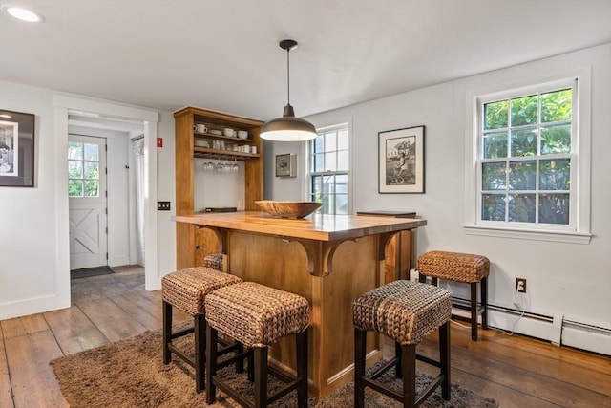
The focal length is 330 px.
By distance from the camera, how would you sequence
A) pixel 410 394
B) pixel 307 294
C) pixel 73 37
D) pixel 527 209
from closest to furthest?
pixel 410 394 → pixel 307 294 → pixel 73 37 → pixel 527 209

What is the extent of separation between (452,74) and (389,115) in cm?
82

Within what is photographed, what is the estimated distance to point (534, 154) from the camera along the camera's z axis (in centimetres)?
280

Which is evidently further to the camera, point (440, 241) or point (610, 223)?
point (440, 241)

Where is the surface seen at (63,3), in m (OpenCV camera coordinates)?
(-1.40, -1.16, 1.89)

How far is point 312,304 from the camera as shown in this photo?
6.05 ft

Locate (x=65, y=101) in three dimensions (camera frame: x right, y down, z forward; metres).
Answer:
(-2.54, -1.08, 3.47)

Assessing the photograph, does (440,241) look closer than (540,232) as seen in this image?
No

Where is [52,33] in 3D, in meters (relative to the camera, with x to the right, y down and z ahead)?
(-1.72, -1.16, 2.23)

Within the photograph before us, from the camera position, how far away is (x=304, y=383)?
170 cm

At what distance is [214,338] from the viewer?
181 cm

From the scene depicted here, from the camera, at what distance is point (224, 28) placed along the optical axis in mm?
2182

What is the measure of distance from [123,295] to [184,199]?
1.33 metres

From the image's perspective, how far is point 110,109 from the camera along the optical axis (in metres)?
3.78

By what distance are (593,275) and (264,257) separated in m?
2.47

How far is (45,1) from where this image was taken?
1867 millimetres

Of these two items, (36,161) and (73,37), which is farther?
(36,161)

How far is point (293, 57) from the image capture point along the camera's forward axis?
8.71ft

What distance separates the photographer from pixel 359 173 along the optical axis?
3975 millimetres

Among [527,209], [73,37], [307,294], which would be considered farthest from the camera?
[527,209]

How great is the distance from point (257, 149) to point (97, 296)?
2.71 metres

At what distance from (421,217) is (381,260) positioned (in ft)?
4.72

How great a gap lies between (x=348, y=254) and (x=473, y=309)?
143 centimetres
